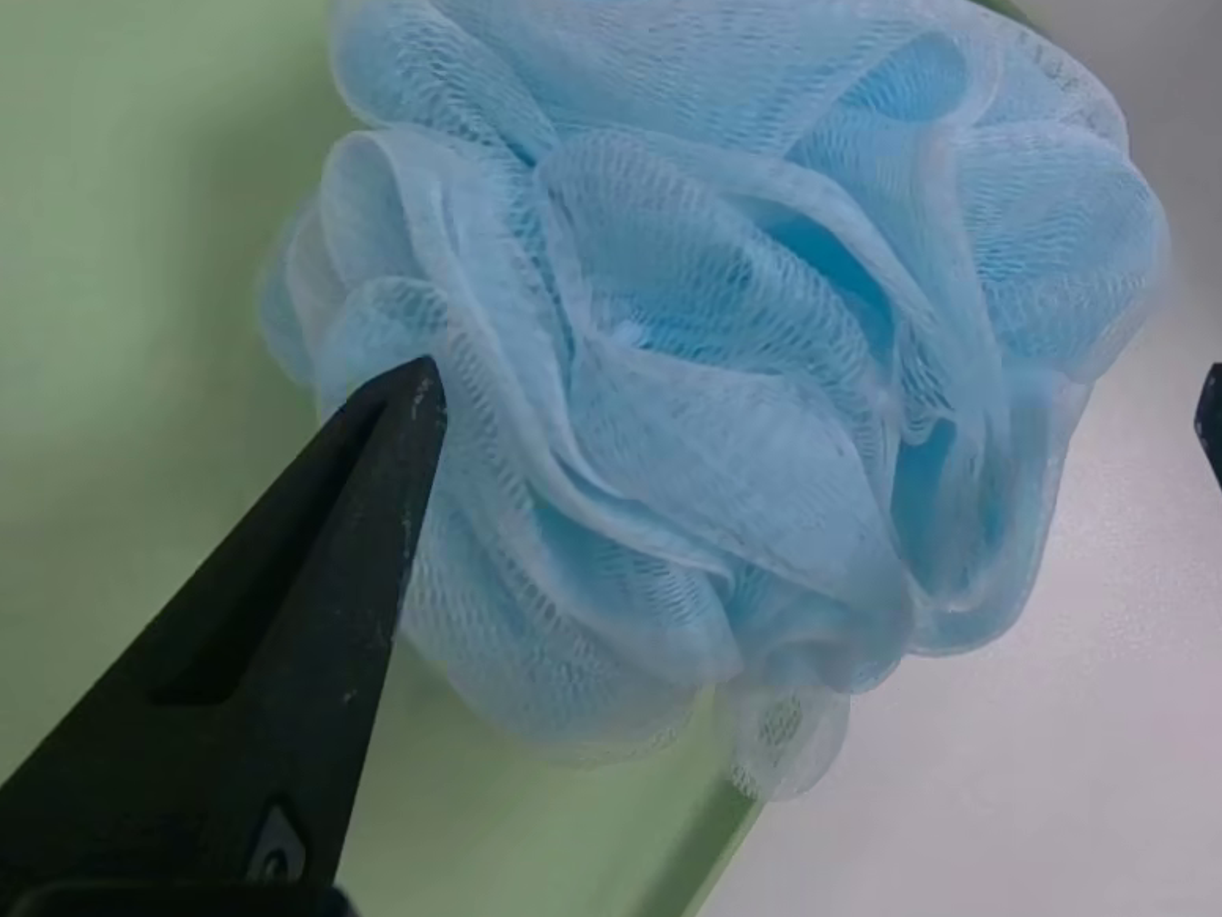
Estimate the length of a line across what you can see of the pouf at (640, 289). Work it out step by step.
Physical size ≈ 10.8 cm
Edges: (306, 204), (1084, 403)
Size in pixels = sqrt((1084 - 306)^2 + (403 - 204)^2) = 803 px
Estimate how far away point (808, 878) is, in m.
0.235
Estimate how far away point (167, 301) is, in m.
0.198
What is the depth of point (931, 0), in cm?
12.3
